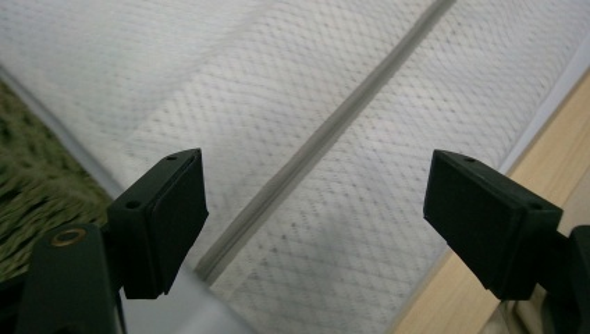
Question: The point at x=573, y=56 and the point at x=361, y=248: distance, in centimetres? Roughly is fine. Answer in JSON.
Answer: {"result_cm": 19}

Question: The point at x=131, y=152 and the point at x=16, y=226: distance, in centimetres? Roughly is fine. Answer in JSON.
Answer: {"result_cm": 6}

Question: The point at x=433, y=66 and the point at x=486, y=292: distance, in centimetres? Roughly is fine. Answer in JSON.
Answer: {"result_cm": 13}

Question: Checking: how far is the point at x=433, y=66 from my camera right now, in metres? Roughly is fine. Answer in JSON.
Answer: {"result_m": 0.18}

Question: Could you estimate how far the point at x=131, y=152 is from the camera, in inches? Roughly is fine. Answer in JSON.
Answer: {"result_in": 6}

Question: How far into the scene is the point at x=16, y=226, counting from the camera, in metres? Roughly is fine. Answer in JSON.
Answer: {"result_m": 0.10}

